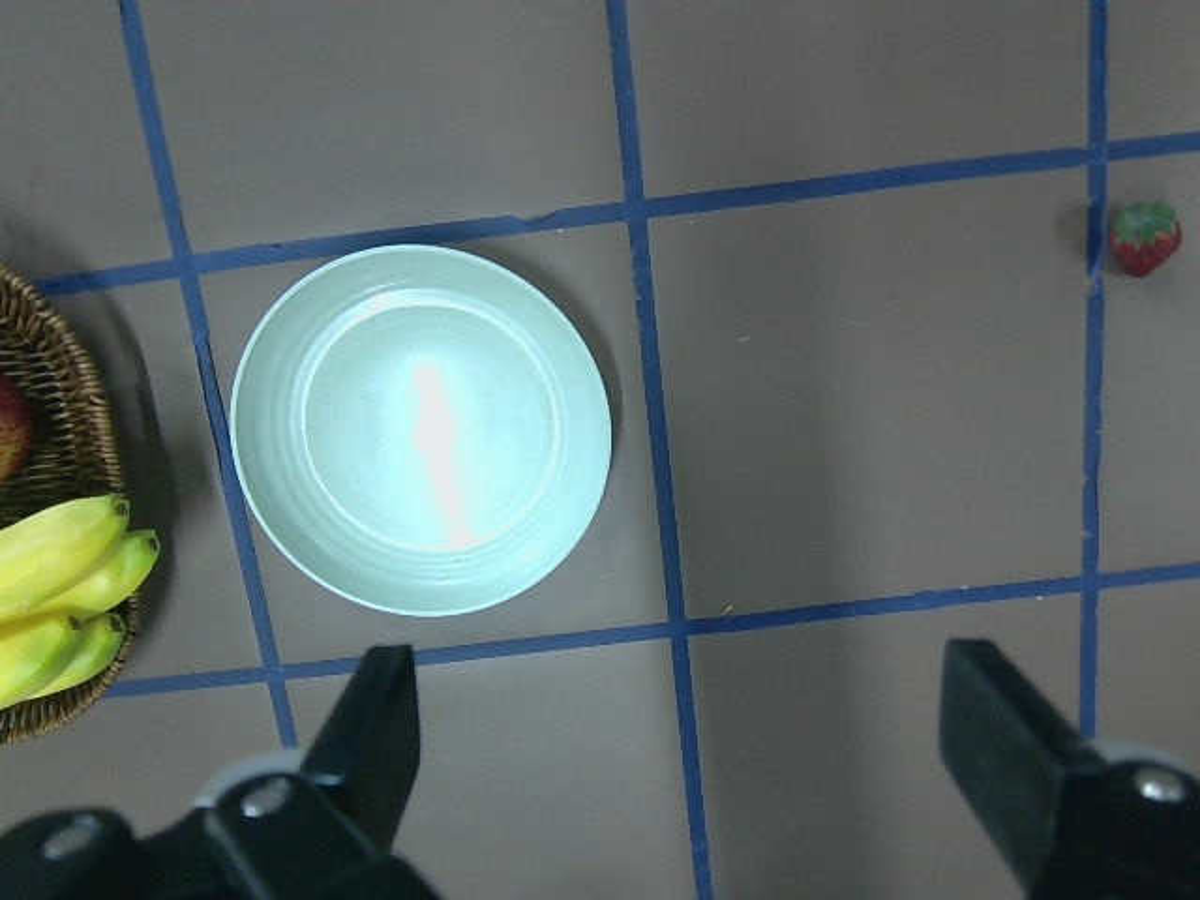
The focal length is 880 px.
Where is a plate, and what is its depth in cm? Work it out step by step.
Pixel: (422, 426)
Opposite edges: (231, 431), (610, 431)
Apparent size = 610 - 231 = 379 px
Actual size ≈ 19.7 cm
Depth = focal length · actual size / apparent size = 880 · 19.7 / 379 = 45.7 cm
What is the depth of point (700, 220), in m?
0.455
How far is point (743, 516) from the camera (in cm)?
49.3
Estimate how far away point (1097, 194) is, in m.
0.454
